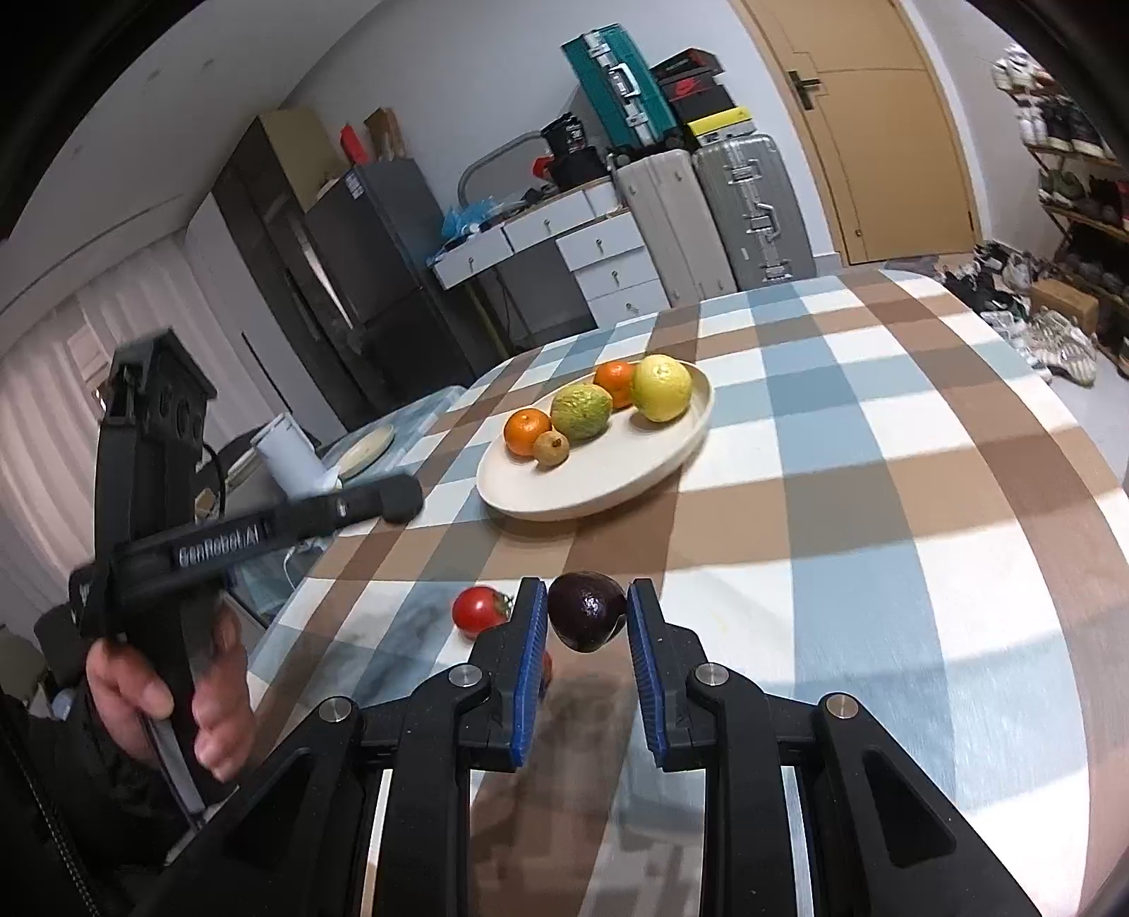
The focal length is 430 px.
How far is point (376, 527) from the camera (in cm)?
41.9
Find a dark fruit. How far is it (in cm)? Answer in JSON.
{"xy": [587, 612], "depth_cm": 12.5}
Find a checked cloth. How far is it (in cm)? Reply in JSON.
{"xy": [883, 453], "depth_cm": 21.2}
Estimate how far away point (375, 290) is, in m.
1.940
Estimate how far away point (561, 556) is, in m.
0.267
